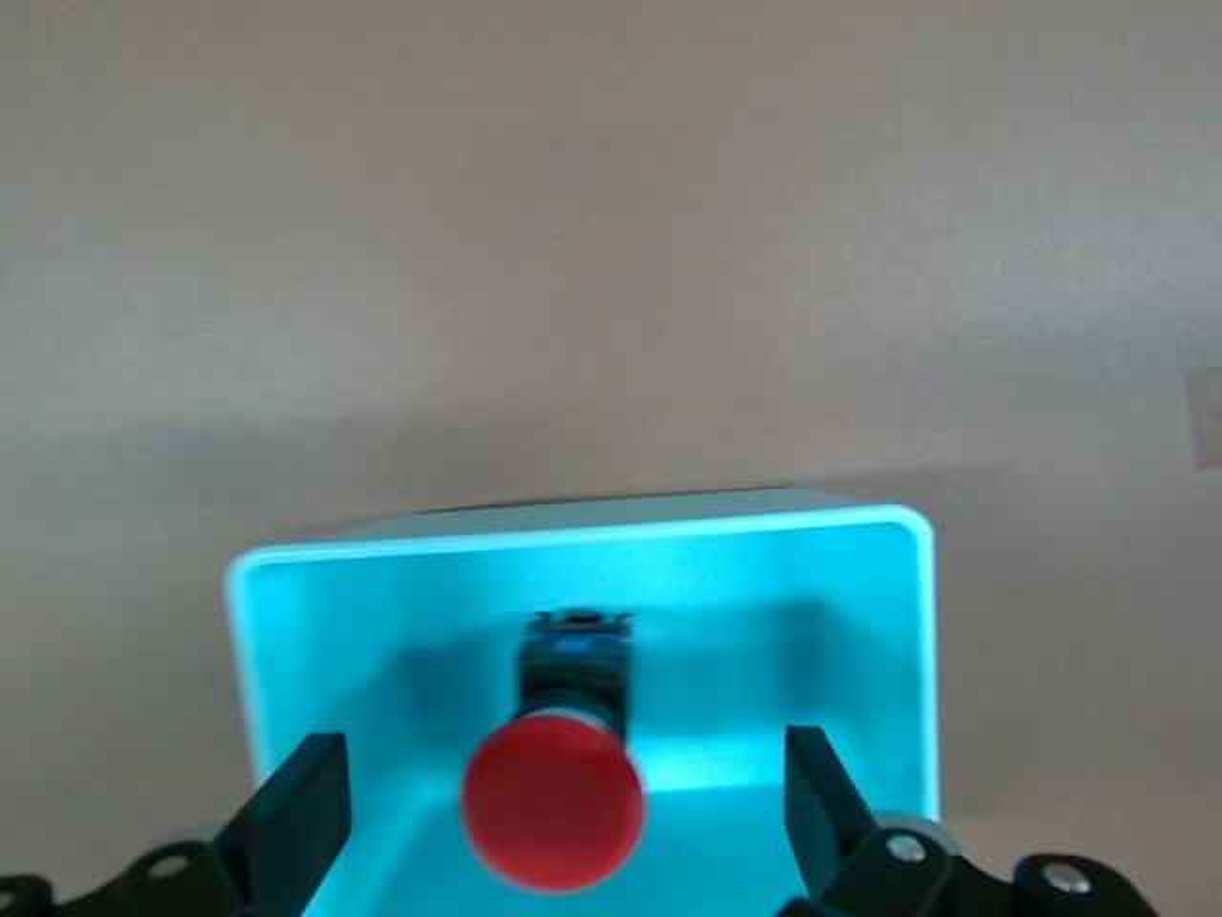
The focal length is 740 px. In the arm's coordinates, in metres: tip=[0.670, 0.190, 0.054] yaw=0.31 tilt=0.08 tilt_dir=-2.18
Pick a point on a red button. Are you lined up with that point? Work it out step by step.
Red button: at (554, 805)
Going straight down, the gripper lands at: (570, 746)
Gap right in the picture ≈ 0.000 m
Gap up in the picture ≈ -0.001 m
Picture right, in the arm's axes = (cos(yaw), sin(yaw)) = (cos(0.31), sin(0.31)) = (0.952, 0.305)
Picture up, in the arm's axes = (-sin(yaw), cos(yaw)) = (-0.305, 0.952)
Move = gap right * picture right + gap up * picture up = 0.000 * (0.952, 0.305) + (-0.001) * (-0.305, 0.952) = (0.000, -0.001) m
Target = tip + move = (0.670, 0.190) + (0.000, -0.001) = (0.670, 0.189) m
Length of the move = sqrt(0.000^2 + (-0.001)^2) = 0.001 m
Lined up (within 0.02 m)? 0.001 < 0.02, so yes
